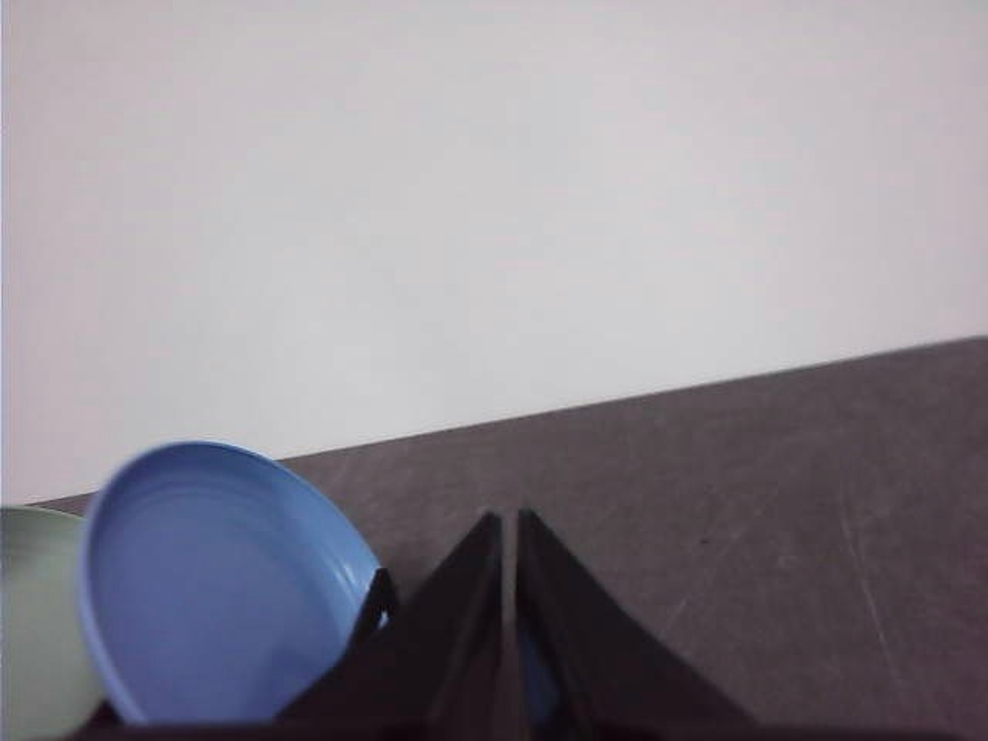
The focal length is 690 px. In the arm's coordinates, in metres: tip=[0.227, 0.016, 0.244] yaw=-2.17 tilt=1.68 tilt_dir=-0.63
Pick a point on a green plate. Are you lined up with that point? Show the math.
Green plate: pixel (31, 619)
Going straight down, the gripper lands: below the picture
Offset right in the picture ≈ -0.311 m
Offset up in the picture ≈ 0.245 m
Picture right, in the arm's axes = (cos(yaw), sin(yaw)) = (cos(-2.17), sin(-2.17)) = (-0.564, -0.826)
Picture up, in the arm's axes = (-sin(yaw), cos(yaw)) = (0.826, -0.564)
Move = offset right · picture right + offset up · picture up = -0.311 · (-0.564, -0.826) + 0.245 · (0.826, -0.564) = (0.378, 0.119) m
New position = tip + move = (0.227, 0.016) + (0.378, 0.119) = (0.605, 0.135) m
Distance to move = √(0.378² + 0.119²) = 0.396 m
Lined up (within 0.02 m)? 0.396 ≥ 0.02, so no
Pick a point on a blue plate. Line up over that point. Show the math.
Blue plate: pixel (224, 587)
Going straight down, the gripper lands: below the picture
Offset right in the picture ≈ -0.169 m
Offset up in the picture ≈ 0.199 m
Picture right, in the arm's axes = (cos(yaw), sin(yaw)) = (cos(-2.17), sin(-2.17)) = (-0.564, -0.826)
Picture up, in the arm's axes = (-sin(yaw), cos(yaw)) = (0.826, -0.564)
Move = offset right · picture right + offset up · picture up = -0.169 · (-0.564, -0.826) + 0.199 · (0.826, -0.564) = (0.260, 0.027) m
New position = tip + move = (0.227, 0.016) + (0.260, 0.027) = (0.487, 0.043) m
Distance to move = √(0.260² + 0.027²) = 0.261 m
Lined up before moving (within 0.02 m)? 0.261 ≥ 0.02, so no
